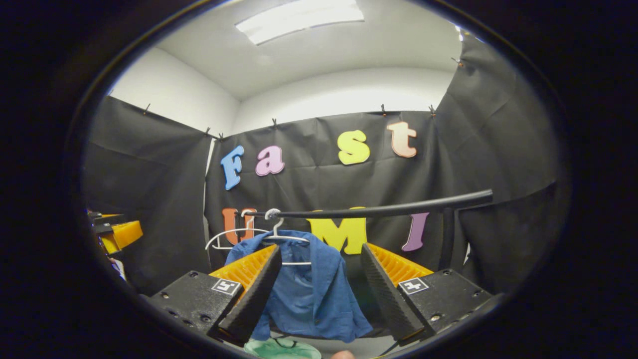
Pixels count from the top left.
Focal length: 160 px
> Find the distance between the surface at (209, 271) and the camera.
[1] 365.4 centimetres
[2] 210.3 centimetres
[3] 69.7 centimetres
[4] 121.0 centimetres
[3]
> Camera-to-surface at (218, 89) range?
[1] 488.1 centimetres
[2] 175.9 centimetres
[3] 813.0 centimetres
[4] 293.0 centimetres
[2]
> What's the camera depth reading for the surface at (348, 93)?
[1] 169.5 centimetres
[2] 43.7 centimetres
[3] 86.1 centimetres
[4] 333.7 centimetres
[1]
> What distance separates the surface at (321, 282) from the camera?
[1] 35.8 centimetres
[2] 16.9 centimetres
[1]
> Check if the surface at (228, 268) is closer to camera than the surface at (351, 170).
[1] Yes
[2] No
[1]
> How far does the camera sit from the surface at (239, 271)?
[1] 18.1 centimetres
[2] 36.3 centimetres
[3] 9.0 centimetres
[3]
